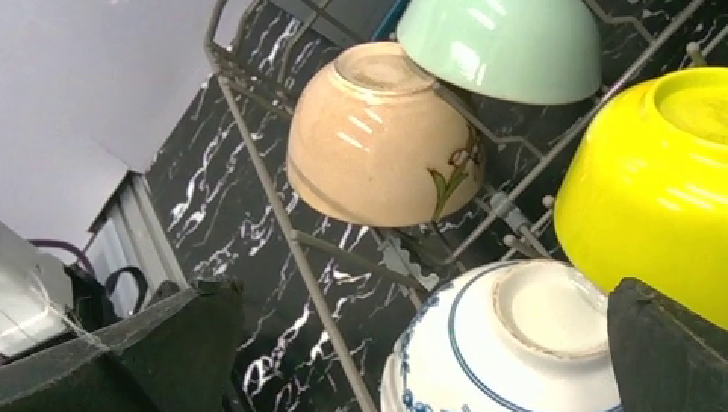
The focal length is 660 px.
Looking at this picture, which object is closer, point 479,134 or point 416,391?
point 416,391

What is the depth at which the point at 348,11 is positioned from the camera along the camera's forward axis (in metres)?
0.558

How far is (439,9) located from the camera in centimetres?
33.8

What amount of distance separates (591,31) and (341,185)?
0.504ft

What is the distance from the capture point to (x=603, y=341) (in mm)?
217

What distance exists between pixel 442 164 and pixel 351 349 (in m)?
0.194

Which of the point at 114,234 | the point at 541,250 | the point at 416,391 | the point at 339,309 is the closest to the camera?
the point at 416,391

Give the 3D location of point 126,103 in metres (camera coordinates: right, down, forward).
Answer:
(-0.267, -0.116, 0.791)

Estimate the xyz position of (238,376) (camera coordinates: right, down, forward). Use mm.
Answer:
(-102, 142, 564)

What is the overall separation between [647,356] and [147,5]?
2.398ft

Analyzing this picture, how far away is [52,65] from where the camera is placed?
0.739m

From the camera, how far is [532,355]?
212mm

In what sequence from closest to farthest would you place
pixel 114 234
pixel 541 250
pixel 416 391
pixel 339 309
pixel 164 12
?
pixel 416 391
pixel 541 250
pixel 339 309
pixel 164 12
pixel 114 234

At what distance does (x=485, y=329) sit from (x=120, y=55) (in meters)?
0.651

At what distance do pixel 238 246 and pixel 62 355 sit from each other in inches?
21.04

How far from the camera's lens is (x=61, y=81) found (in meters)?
0.751

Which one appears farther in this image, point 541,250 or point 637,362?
point 541,250

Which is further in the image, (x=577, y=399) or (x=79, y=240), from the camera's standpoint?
(x=79, y=240)

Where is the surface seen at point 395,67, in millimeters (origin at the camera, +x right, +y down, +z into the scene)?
(18, -75, 356)

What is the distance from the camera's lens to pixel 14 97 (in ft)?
2.429

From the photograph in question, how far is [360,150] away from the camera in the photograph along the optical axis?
338 millimetres

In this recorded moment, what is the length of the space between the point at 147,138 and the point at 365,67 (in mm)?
531

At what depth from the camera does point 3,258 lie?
1.558 feet
